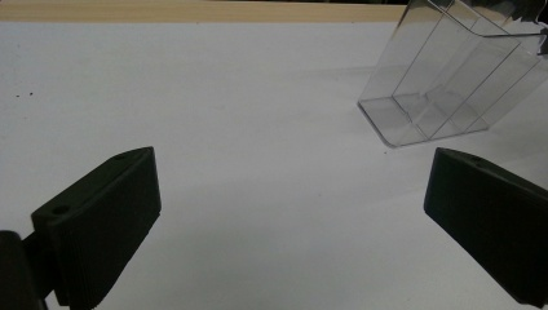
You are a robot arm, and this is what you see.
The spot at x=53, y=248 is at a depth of 54 mm.
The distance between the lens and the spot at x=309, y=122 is 239 mm.
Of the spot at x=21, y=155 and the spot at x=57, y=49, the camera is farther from the spot at x=57, y=49.
